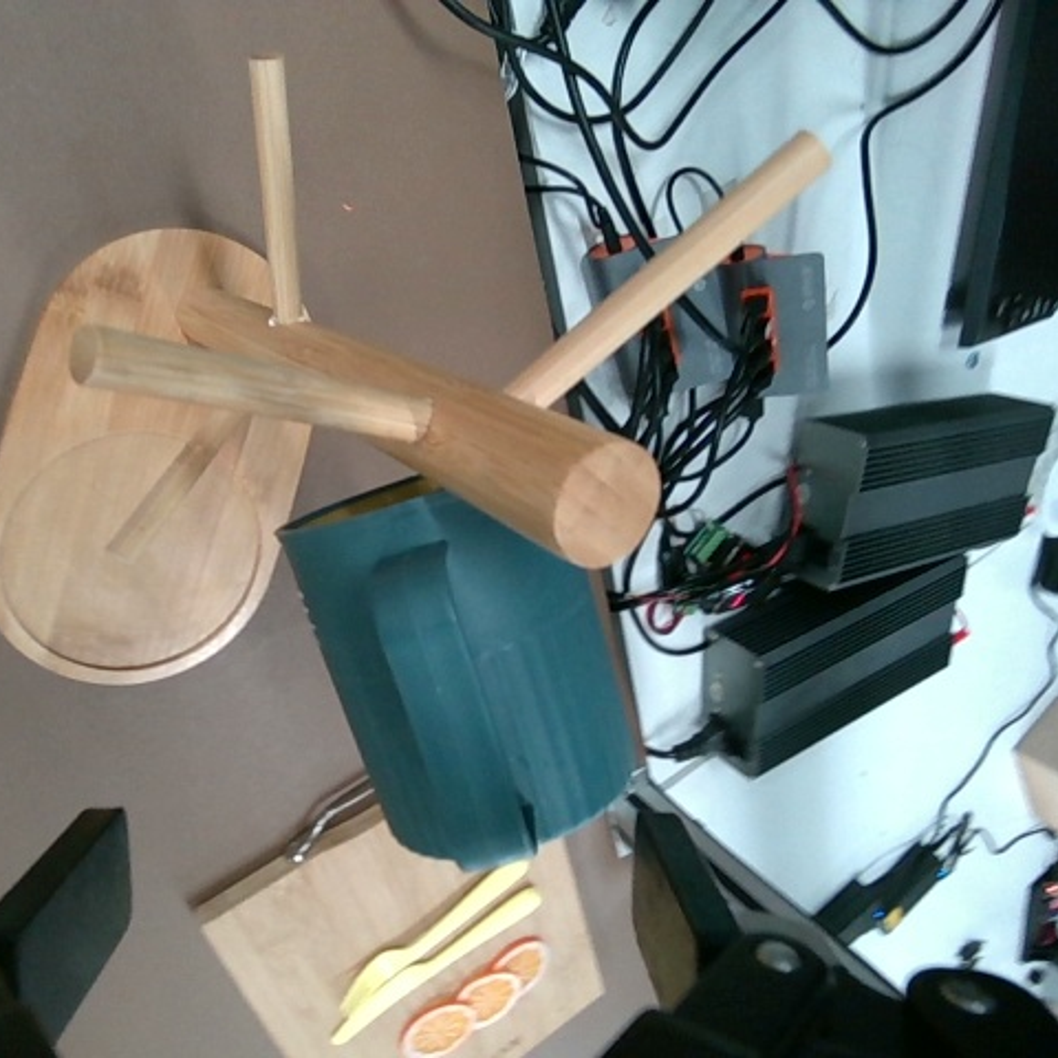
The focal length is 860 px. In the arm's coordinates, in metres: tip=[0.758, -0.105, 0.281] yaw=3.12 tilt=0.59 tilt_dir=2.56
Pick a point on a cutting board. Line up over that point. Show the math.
Cutting board: at (135, 512)
Going straight down, the gripper lands at: (108, 480)
Offset right in the image ≈ 0.008 m
Offset up in the image ≈ -0.014 m
Image right, in the arm's axes = (cos(yaw), sin(yaw)) = (cos(3.12), sin(3.12)) = (-1.000, 0.022)
Image up, in the arm's axes = (-sin(yaw), cos(yaw)) = (-0.022, -1.000)
Move = offset right × image right + offset up × image up = 0.008 × (-1.000, 0.022) + (-0.014) × (-0.022, -1.000) = (-0.008, 0.014) m
New position = tip + move = (0.758, -0.105) + (-0.008, 0.014) = (0.750, -0.091) m
Length of the move = √((-0.008)² + 0.014²) = 0.016 m
Already lined up (within 0.02 m)? 0.016 < 0.02, so yes
